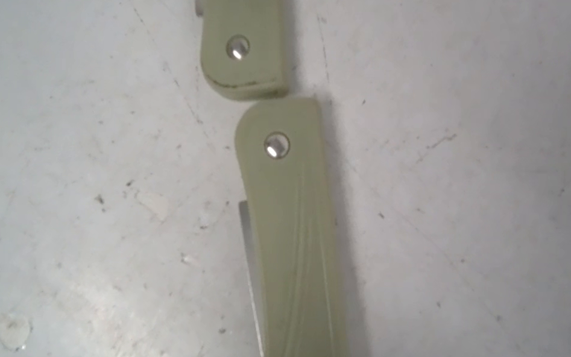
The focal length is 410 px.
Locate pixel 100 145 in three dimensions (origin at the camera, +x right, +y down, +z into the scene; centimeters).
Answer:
(-4.8, -0.8, 11.1)

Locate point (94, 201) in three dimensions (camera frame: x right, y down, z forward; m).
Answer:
(-0.049, 0.006, 0.109)

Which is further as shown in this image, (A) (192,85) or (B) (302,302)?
(A) (192,85)

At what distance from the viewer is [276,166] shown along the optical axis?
95 millimetres

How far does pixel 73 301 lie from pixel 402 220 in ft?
0.280

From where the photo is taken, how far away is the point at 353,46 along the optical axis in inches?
4.21

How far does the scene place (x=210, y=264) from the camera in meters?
0.103

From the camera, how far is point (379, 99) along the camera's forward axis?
0.342 ft

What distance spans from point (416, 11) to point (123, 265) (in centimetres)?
9.7

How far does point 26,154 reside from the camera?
4.43 inches

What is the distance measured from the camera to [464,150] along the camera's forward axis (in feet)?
0.327

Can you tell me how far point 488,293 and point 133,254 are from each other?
89mm

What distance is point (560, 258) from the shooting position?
94 millimetres

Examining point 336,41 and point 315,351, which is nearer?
point 315,351

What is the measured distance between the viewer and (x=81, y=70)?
11.4 centimetres

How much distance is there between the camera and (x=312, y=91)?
10.6 centimetres

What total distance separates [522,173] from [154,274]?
9.6 cm

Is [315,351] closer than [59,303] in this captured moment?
Yes

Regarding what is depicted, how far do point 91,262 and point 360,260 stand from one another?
6.9 cm

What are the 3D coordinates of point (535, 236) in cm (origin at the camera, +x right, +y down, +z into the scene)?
(6.2, 1.3, 9.5)

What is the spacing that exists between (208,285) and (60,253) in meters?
0.040
